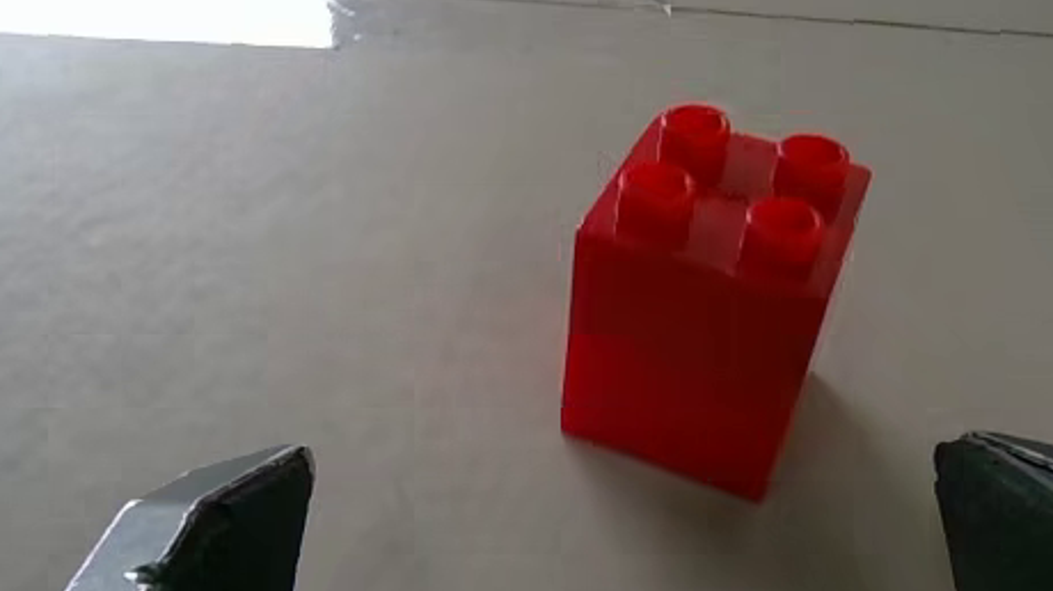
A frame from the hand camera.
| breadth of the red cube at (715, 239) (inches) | 1.3 |
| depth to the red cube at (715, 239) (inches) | 4.6 |
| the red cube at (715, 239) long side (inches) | 2.0 |
